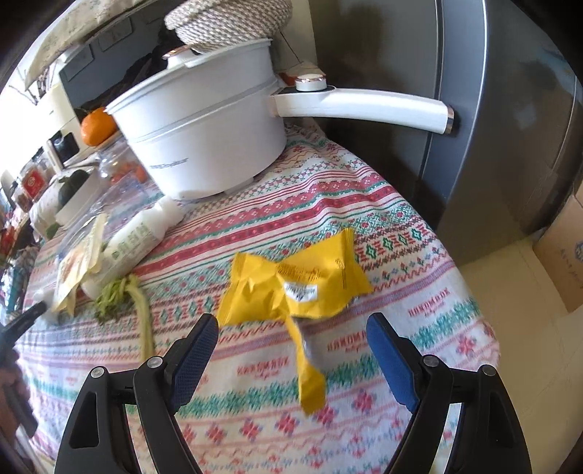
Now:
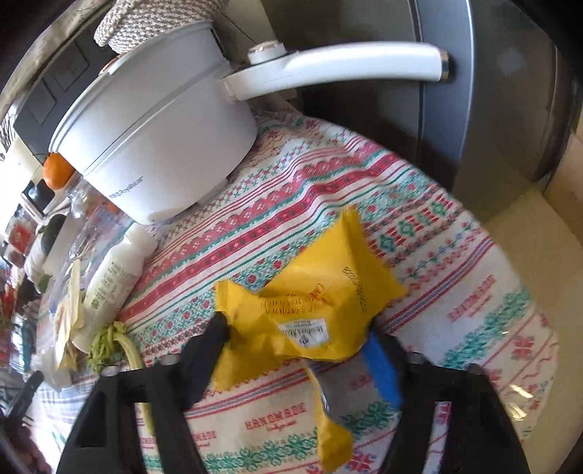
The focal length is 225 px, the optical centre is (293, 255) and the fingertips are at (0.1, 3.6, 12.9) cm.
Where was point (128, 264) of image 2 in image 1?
[155, 228]
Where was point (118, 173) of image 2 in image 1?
[168, 150]
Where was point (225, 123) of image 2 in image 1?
[263, 132]
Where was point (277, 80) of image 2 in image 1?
[314, 108]
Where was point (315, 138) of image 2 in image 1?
[332, 160]
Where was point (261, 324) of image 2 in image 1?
[270, 282]
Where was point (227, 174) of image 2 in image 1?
[255, 174]
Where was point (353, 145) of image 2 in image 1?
[361, 173]
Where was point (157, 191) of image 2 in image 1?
[194, 174]
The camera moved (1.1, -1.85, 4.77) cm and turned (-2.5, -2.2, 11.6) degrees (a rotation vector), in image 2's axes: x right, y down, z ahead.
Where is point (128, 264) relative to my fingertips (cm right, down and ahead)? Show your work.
In image 1: (155, 228)
Lens distortion: too large to triangulate
Depth by eye ≈ 18.2 cm
Right of the camera ≈ -16.7 cm
Down from the camera ≈ 0.9 cm
Offset = (right, down, depth) − fingertips = (-16.7, 0.9, 18.2) − (0.1, 3.6, 12.9) = (-16.8, -2.7, 5.3) cm
Is that point where the fingertips would close? no
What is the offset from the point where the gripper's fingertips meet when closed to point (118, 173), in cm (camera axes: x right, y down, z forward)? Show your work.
In image 1: (168, 150)
Lens distortion: too large to triangulate
Depth by eye ≈ 14.9 cm
Right of the camera ≈ -16.0 cm
Down from the camera ≈ -7.6 cm
Offset = (right, down, depth) − fingertips = (-16.0, -7.6, 14.9) − (0.1, 3.6, 12.9) = (-16.1, -11.2, 2.0) cm
Is that point where the fingertips would close? no
